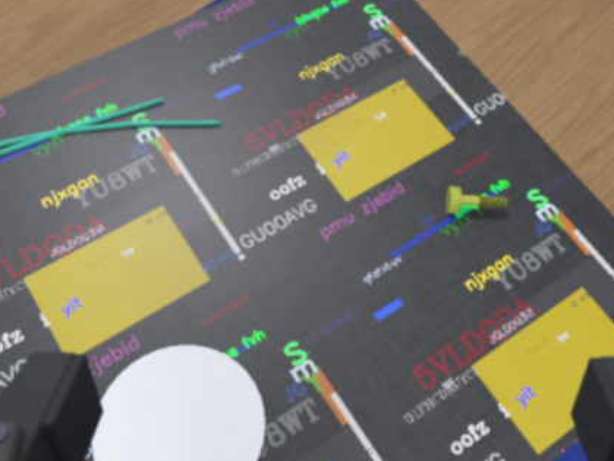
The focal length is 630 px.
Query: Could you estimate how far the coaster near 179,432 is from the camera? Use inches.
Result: 15.3 in
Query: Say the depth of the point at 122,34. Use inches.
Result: 56.4 in
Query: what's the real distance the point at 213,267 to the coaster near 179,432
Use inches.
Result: 4.4 in
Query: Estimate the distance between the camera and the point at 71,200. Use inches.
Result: 18.4 in
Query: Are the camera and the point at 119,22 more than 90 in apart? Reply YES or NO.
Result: NO
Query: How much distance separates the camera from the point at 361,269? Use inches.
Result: 17.4 in
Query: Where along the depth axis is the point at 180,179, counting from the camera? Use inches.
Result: 18.7 in
